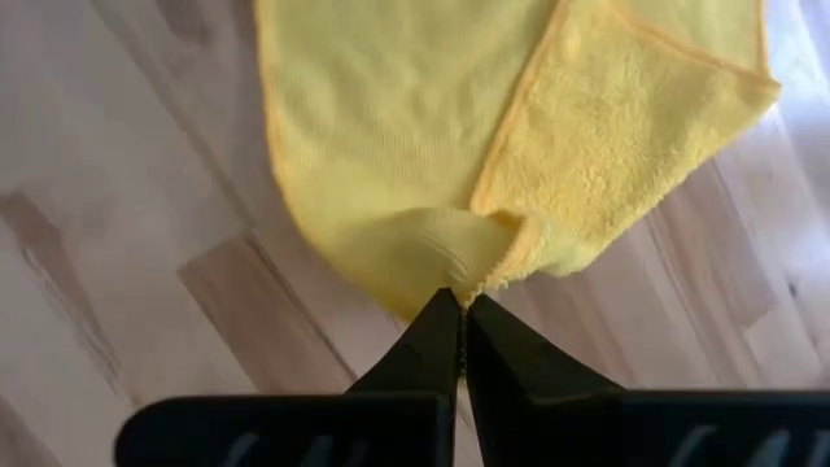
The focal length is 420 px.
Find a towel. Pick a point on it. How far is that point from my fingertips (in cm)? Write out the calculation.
Where the fingertips would meet: at (462, 306), depth: about 10.9 cm
Towel: at (488, 125), depth: about 21.8 cm
Ahead = object depth - fingertip depth = 21.8 - 10.9 = 10.9 cm
Right of the fingertips: about 2.4 cm
Down from the fingertips: about -7.6 cm
Distance = sqrt(ahead^2 + right^2 + down^2) = sqrt(10.9^2 + 2.4^2 + (-7.6)^2) = 13.5 cm
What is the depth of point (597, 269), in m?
0.25
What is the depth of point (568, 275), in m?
0.24
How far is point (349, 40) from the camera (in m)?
0.21
